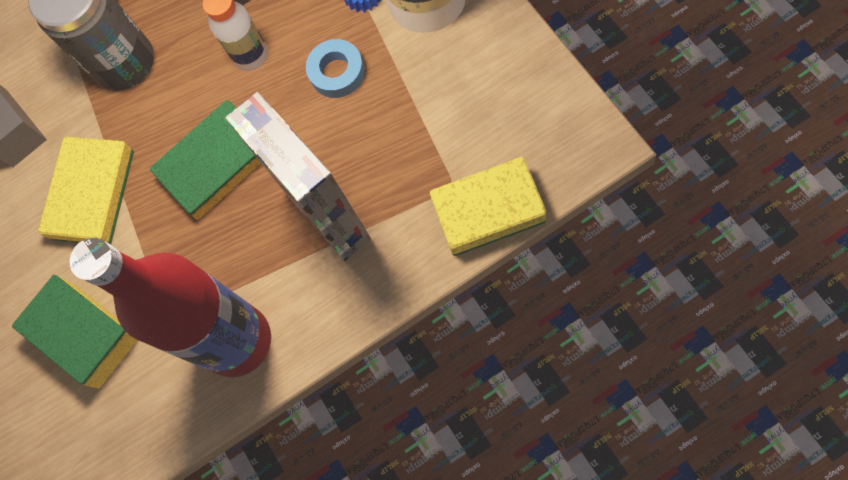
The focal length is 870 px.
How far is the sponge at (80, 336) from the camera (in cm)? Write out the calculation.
Physical size ~ 10.8 cm
Edge pixels: (34, 298), (116, 365)
Size in the image = sqrt((116 - 34)**2 + (365 - 298)**2) = 106 px
Depth = focal length * physical size / size in the image = 870 * 10.8 / 106 = 88.6 cm
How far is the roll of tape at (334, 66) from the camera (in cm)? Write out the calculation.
Physical size ~ 6.4 cm
Edge pixels: (323, 43), (348, 94)
Size in the image = sqrt((348 - 323)**2 + (94 - 43)**2) = 57 px
Depth = focal length * physical size / size in the image = 870 * 6.4 / 57 = 97.7 cm
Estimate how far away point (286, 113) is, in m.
0.956
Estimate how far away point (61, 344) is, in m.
0.869
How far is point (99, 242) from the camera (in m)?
0.605
